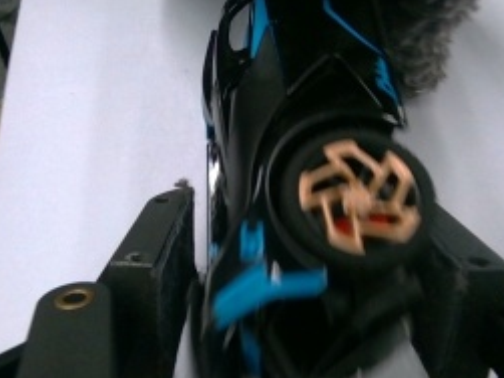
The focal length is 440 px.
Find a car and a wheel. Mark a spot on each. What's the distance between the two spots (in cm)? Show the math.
Car: at (320, 192), depth ~ 5.5 cm
Wheel: at (356, 192), depth ~ 5.4 cm
Difference in the image plane ~ 0.4 cm
Depth difference = 5.5 - 5.4 = 0.1 cm
Total distance = sqrt(difference in the image plane**2 + depth difference**2) = sqrt(0.4**2 + 0.1**2) = 0.4 cm
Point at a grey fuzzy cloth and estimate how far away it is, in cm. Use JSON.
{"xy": [424, 3], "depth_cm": 10.4}
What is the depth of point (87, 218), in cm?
13.3
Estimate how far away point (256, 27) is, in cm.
7.5
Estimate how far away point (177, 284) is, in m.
0.080
